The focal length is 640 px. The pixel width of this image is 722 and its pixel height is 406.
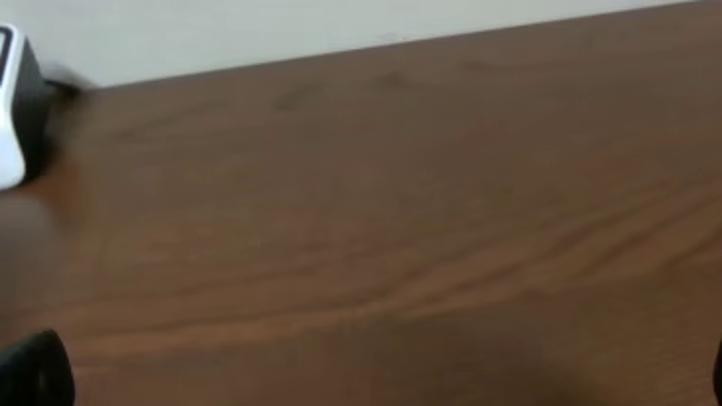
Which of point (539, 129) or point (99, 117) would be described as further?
point (99, 117)

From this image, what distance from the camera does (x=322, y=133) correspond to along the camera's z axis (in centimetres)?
48.4

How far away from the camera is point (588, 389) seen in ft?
0.910

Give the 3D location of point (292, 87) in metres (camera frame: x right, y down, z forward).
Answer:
(-0.058, -0.100, 0.550)

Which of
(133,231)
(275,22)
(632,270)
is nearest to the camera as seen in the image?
(632,270)

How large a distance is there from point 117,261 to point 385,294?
0.541 ft

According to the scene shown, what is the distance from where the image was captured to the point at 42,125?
0.522 metres

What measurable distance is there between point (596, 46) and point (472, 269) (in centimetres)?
31.0

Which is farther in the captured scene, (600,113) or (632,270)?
(600,113)

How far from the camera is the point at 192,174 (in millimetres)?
455

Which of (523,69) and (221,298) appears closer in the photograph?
(221,298)

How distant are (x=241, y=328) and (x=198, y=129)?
0.226m

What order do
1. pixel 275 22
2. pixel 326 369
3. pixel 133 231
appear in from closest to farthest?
pixel 326 369 → pixel 133 231 → pixel 275 22

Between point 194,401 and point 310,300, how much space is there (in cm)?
7.5

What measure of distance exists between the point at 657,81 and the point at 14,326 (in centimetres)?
46.8

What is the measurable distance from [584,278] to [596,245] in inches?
1.08

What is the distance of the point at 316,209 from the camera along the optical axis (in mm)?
405

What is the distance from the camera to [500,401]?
0.915 feet

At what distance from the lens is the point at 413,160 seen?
439 mm

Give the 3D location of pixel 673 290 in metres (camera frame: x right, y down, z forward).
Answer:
(0.155, 0.043, 0.315)

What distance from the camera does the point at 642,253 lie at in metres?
0.339

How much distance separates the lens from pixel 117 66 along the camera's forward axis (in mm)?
588

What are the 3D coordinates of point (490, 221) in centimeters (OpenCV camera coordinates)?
(7.6, 1.1, 37.6)
